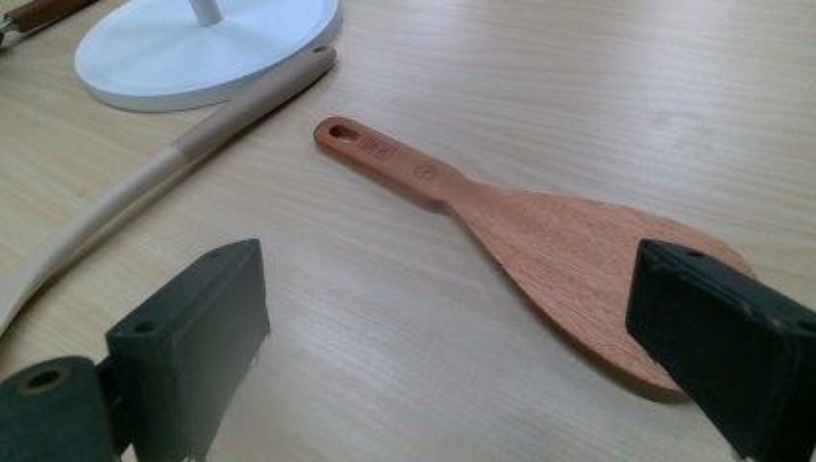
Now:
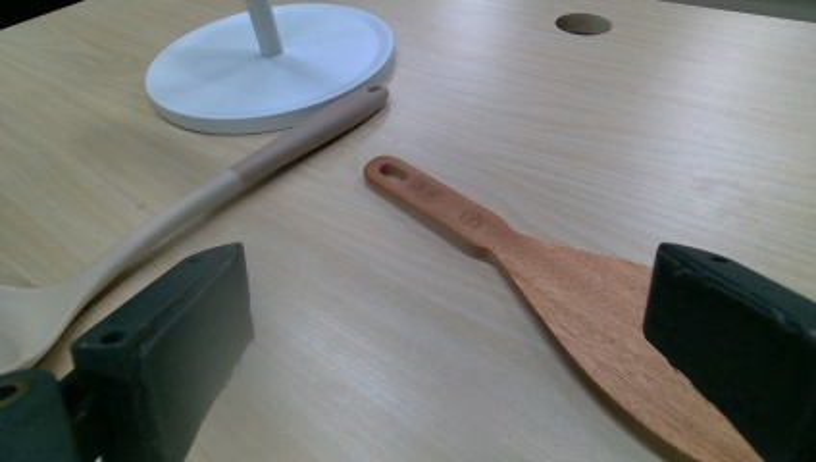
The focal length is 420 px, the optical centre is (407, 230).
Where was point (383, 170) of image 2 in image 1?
[333, 132]
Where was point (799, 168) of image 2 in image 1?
[752, 92]
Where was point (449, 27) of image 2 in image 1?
out of view
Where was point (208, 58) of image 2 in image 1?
[142, 33]
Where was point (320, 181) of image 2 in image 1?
[269, 150]
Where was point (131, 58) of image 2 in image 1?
[59, 40]
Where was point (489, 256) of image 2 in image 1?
[445, 208]
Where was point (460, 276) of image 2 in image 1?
[417, 231]
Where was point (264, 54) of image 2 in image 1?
[202, 24]
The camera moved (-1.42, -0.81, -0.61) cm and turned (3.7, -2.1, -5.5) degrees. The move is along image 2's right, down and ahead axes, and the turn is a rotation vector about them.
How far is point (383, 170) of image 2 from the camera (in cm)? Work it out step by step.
In image 1: (333, 132)
Lens distortion: small
Corrected for the turn = (333, 132) rotated by (-3.7, 2.1, 5.5) degrees = (358, 155)
Disparity in x = 358 - 383 = -25 px
Pixels from centre = 358 - 407 = -49 px
Depth = (focal length * move right - pixels from centre * move ahead) / disparity = (420 * (-1.42) - (-49) * (-0.61)) / (-25) = (-596.4 - 29.89) / (-25) = -626.29 / (-25) = 25.1 cm
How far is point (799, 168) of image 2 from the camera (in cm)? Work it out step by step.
In image 1: (752, 92)
Lens distortion: small
Corrected for the turn = (752, 92) rotated by (-3.7, 2.1, 5.5) degrees = (783, 152)
Disparity in x = 783 - 799 = -16 px
Pixels from centre = 783 - 407 = 376 px
Depth = (focal length * move right - pixels from centre * move ahead) / disparity = (420 * (-1.42) - 376 * (-0.61)) / (-16) = (-596.4 - (-229.36)) / (-16) = -367.04 / (-16) = 22.9 cm
